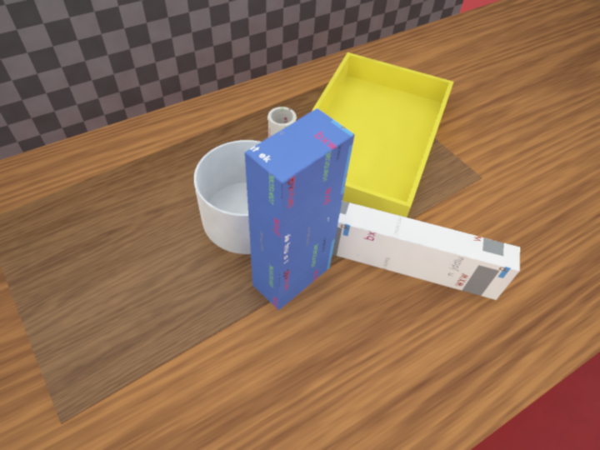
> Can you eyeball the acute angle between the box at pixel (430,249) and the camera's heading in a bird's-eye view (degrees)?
77 degrees
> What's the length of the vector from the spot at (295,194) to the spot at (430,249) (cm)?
20.2 centimeters
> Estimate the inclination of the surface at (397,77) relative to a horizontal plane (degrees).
90 degrees
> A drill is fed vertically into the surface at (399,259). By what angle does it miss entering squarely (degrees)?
90 degrees
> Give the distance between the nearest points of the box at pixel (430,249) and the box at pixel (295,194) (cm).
1.0 centimeters
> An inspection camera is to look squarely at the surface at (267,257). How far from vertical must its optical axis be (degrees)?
90 degrees
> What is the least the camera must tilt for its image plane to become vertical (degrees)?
53 degrees
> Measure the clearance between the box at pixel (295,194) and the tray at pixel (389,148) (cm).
7.7 centimeters
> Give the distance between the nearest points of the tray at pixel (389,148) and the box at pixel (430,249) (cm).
3.6 centimeters
